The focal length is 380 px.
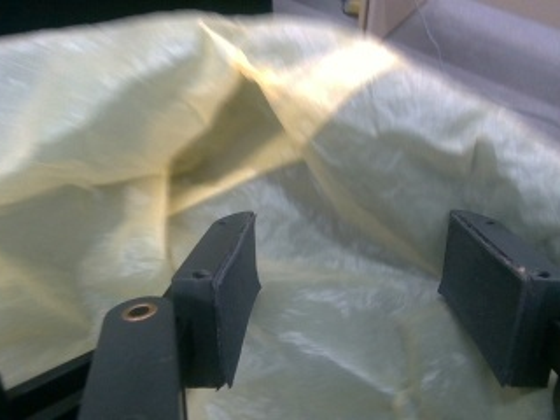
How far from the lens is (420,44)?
5.260ft

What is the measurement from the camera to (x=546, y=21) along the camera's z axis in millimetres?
1104

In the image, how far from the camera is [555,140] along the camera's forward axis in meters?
1.261

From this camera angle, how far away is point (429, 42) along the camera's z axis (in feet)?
5.286

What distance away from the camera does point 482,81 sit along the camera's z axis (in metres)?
1.456

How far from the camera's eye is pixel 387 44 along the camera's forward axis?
1612mm

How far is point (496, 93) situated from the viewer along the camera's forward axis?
1.413 metres

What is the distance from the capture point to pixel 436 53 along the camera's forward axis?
1568 millimetres
